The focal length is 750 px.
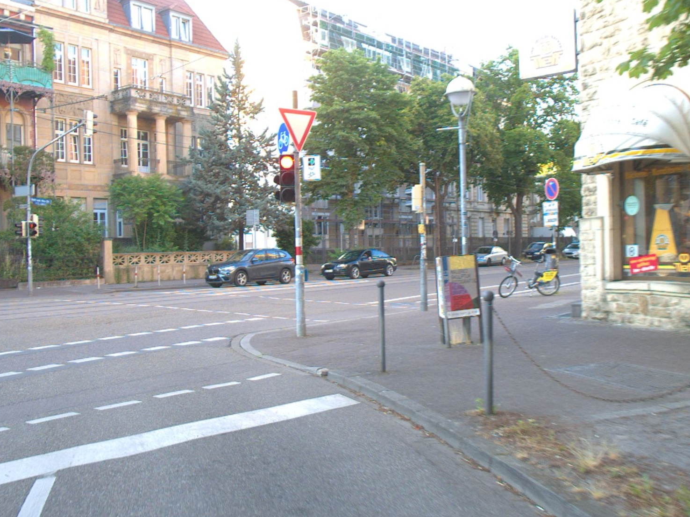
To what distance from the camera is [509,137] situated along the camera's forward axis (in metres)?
56.4

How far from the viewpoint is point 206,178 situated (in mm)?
41641

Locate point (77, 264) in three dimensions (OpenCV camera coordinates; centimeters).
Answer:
(-1240, 27, 3494)

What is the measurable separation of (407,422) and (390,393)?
2.76ft

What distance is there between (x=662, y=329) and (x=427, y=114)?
4210 centimetres

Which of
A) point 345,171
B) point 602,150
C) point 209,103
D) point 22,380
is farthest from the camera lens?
point 209,103

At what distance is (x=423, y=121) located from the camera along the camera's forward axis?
165 ft

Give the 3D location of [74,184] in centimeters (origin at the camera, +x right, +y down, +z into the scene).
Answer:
(-1473, -386, 4096)

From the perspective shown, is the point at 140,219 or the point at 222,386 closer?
the point at 222,386

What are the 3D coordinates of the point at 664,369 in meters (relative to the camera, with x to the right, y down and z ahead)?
(3.45, 1.14, 8.16)

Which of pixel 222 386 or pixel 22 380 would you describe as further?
pixel 22 380

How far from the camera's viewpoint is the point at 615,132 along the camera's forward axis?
1067 centimetres

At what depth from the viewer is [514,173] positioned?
58.6 meters

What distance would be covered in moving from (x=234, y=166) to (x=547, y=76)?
1224 inches

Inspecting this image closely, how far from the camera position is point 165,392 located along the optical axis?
8296mm

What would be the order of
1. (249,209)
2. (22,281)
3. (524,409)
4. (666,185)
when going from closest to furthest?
(524,409)
(666,185)
(22,281)
(249,209)

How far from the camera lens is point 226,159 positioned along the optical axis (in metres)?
42.3

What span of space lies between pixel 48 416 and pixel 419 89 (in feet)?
154

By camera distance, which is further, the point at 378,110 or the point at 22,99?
the point at 378,110

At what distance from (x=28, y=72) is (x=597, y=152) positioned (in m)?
33.0

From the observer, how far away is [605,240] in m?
12.3

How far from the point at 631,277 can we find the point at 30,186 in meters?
31.9

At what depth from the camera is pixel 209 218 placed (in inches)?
1691
